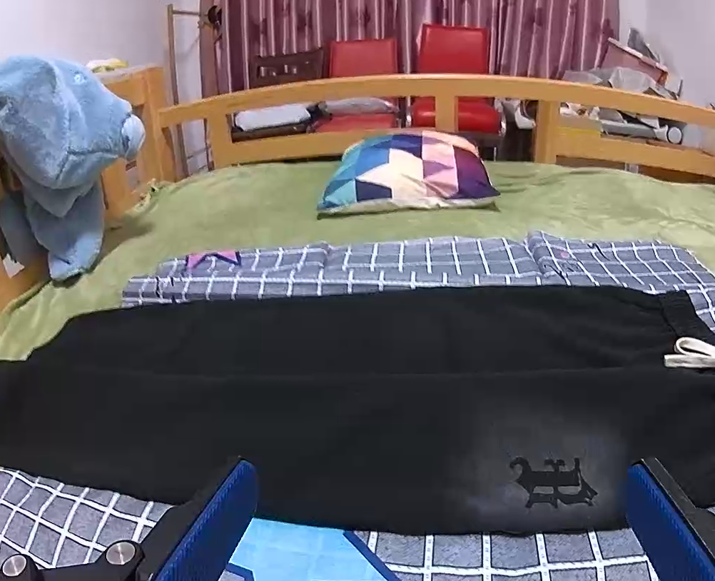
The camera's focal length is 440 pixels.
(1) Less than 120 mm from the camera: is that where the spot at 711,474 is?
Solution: No.
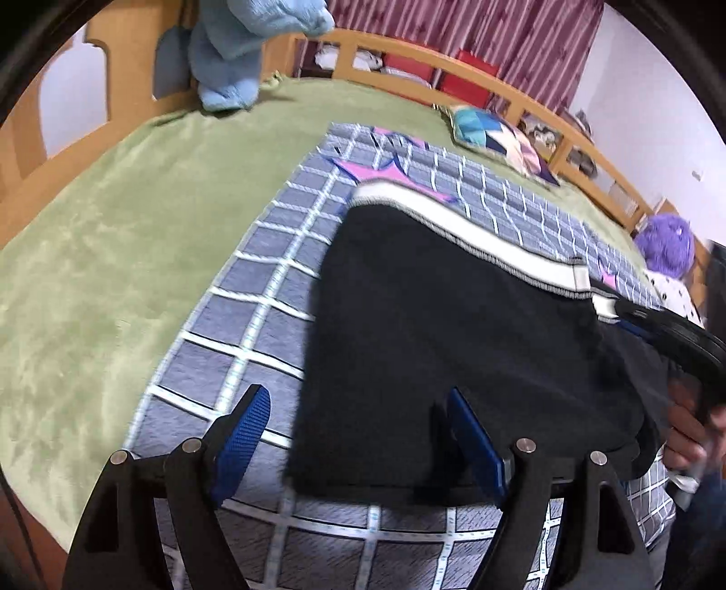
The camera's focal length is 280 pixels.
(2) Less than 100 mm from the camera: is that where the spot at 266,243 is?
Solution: No.
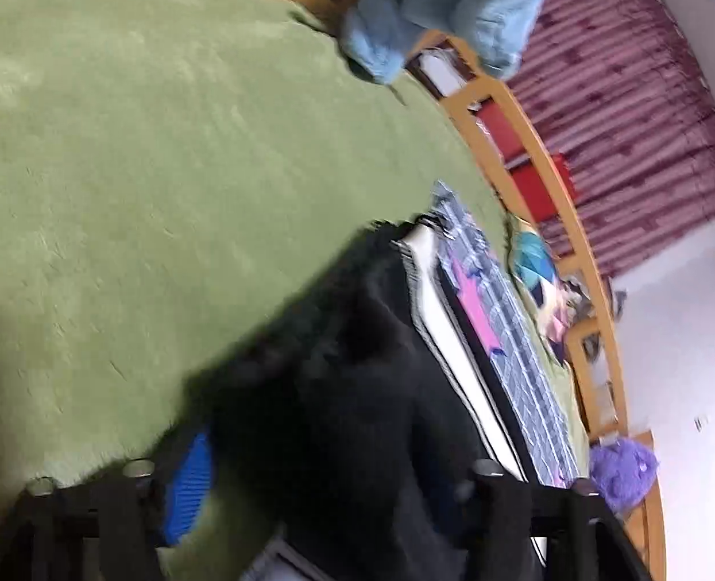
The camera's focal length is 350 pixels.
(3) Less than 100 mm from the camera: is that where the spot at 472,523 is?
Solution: Yes.
